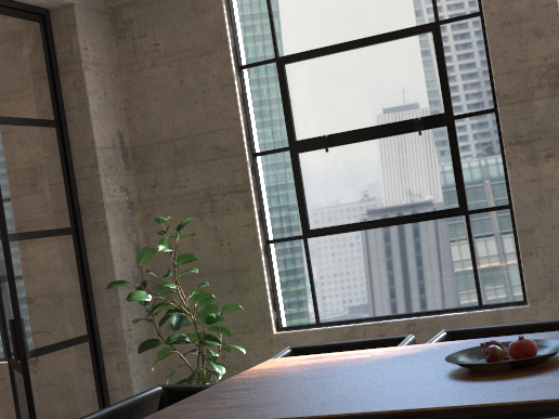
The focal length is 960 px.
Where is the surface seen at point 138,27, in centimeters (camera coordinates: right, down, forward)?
(-103, -133, 707)

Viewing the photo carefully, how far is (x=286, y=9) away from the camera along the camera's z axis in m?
6.67

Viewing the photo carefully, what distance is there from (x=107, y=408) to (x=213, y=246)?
304cm

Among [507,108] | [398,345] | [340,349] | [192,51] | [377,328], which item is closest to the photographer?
[398,345]

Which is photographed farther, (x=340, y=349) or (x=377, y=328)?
(x=377, y=328)

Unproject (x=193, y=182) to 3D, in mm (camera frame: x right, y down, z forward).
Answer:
(-619, -194, 6943)

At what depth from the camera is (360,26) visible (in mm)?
6467

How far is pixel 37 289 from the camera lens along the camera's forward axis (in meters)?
6.31

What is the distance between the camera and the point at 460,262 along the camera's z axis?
627 cm

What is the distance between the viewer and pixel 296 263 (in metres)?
6.73

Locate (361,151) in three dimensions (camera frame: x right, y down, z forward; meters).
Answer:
(0.55, -0.40, 6.50)

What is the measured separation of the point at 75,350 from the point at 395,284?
2.23 metres

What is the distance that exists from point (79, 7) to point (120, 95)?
70 cm

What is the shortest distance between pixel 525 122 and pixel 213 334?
2.65 meters

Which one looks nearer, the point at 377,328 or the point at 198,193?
the point at 377,328

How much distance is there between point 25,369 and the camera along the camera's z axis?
17.2ft

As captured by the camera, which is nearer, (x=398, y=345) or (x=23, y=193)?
(x=398, y=345)

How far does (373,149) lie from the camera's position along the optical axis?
21.2ft

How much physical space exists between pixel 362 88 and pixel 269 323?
1.76 meters

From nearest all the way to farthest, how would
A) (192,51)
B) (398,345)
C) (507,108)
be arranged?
(398,345)
(507,108)
(192,51)

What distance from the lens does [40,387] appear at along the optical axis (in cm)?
619

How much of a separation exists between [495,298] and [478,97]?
1.30 metres

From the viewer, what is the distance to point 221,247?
22.6ft
